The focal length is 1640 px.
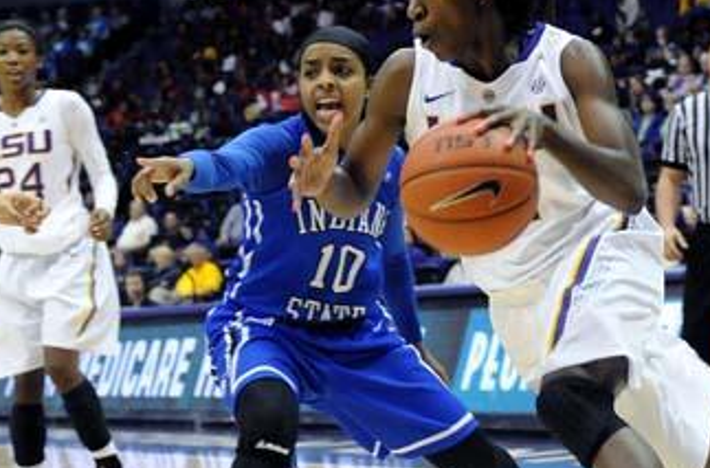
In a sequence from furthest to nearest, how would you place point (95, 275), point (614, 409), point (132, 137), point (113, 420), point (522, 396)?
point (132, 137)
point (113, 420)
point (522, 396)
point (95, 275)
point (614, 409)

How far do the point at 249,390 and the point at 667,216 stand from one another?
12.7 ft

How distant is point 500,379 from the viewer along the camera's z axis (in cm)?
996

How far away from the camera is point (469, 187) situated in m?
3.19

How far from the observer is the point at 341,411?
4440 millimetres

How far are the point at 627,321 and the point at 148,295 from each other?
452 inches

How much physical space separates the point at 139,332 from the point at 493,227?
10.3m

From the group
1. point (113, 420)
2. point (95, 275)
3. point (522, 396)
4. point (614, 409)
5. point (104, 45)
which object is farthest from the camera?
point (104, 45)

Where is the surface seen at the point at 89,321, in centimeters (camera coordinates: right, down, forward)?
(-101, 34, 638)

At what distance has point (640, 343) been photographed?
344 cm

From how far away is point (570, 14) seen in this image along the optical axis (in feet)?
87.1

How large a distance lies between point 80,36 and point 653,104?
2075 cm

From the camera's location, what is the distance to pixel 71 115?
21.6 feet

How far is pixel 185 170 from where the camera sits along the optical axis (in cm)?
386

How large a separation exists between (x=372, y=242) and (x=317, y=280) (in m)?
0.25

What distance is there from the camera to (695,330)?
7302mm

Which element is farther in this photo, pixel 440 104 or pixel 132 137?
pixel 132 137

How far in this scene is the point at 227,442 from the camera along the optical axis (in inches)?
434

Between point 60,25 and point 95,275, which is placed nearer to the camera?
point 95,275

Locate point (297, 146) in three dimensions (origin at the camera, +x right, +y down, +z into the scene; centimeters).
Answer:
(-15, -23, 435)

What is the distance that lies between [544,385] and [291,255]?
1.21 metres

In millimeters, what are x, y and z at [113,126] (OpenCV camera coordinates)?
(-4498, -2004, 31312)

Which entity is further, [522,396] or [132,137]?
[132,137]
